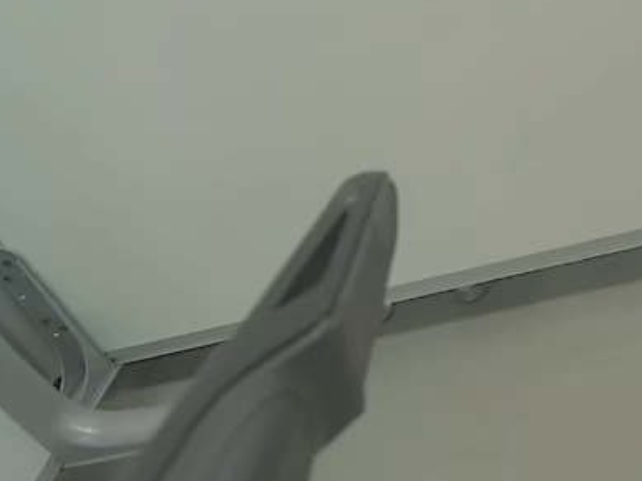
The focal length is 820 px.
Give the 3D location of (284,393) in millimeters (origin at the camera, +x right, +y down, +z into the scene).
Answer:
(-3, 15, 83)

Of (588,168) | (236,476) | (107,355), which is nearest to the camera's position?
(236,476)

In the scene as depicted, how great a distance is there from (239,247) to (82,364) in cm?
24.7

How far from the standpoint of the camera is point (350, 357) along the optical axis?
90 mm

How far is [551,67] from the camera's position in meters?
0.647

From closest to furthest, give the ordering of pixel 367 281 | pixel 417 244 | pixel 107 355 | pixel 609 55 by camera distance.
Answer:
pixel 367 281 < pixel 609 55 < pixel 417 244 < pixel 107 355

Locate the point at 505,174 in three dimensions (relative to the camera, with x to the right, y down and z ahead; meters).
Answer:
(0.165, -0.057, 0.725)

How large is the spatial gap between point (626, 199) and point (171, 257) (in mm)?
455

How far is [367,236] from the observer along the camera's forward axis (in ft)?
0.324

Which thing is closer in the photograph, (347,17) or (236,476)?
(236,476)

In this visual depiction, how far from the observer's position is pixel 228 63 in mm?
723

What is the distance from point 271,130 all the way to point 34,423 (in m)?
0.353

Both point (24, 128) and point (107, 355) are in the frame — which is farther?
point (107, 355)

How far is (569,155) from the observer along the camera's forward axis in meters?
0.697

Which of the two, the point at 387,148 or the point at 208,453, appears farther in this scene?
the point at 387,148

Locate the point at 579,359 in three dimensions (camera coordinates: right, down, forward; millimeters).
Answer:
(242, 115, 755)

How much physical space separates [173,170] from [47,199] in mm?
139

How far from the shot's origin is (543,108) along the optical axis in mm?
673

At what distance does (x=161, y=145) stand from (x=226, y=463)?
741 millimetres

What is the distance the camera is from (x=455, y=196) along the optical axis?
2.479ft

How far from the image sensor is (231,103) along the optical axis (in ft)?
2.457

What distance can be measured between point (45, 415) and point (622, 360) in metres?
0.536

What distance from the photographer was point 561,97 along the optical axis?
2.172ft
